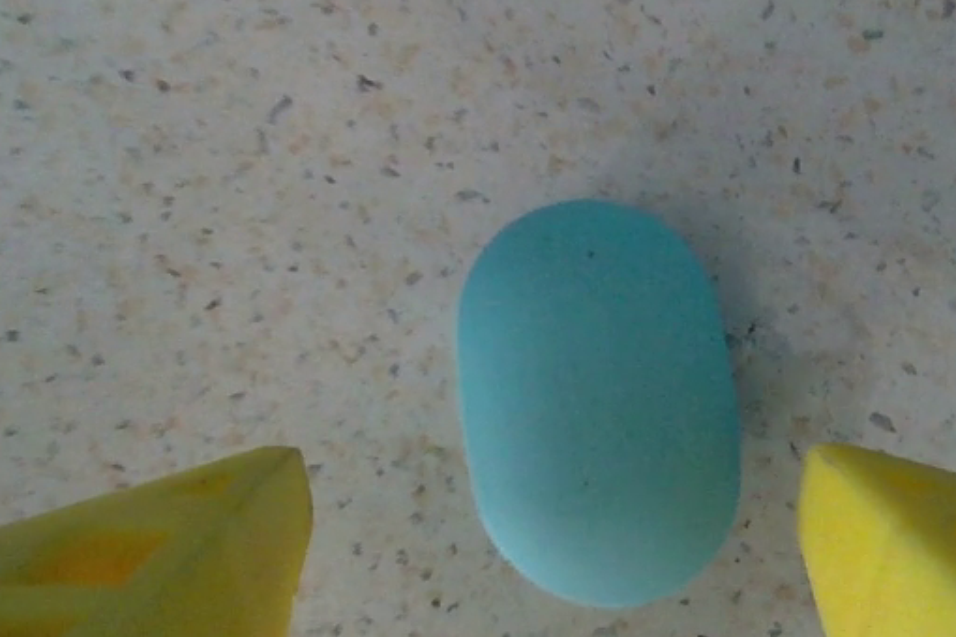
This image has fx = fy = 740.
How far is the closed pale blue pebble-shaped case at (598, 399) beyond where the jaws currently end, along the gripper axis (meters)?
0.014
